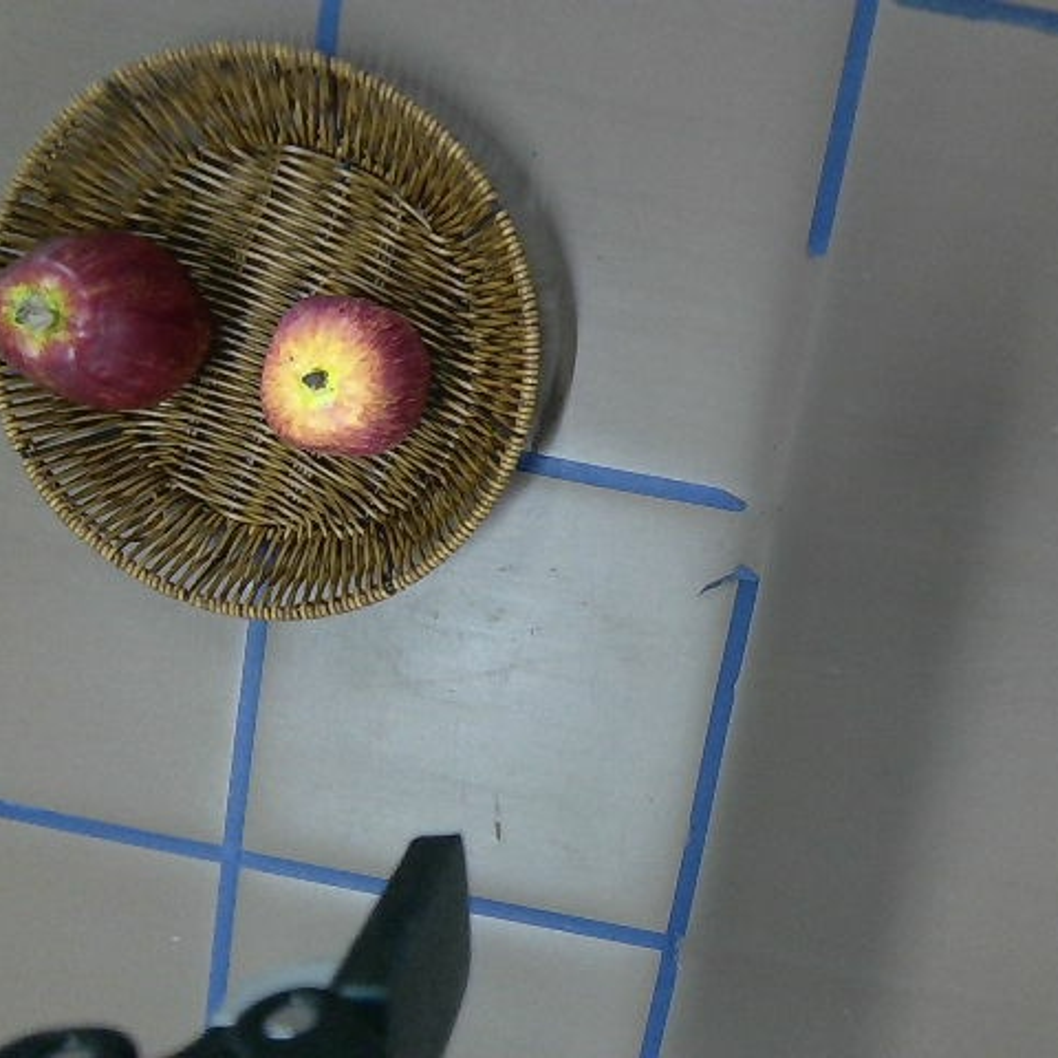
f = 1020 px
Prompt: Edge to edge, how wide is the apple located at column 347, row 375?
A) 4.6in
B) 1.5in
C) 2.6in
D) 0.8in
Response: C

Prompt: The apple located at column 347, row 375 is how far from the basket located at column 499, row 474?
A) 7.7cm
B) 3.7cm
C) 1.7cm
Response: A

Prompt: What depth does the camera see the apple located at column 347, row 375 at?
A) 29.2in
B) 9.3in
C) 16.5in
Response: C

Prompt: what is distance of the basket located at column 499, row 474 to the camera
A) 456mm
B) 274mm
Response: A

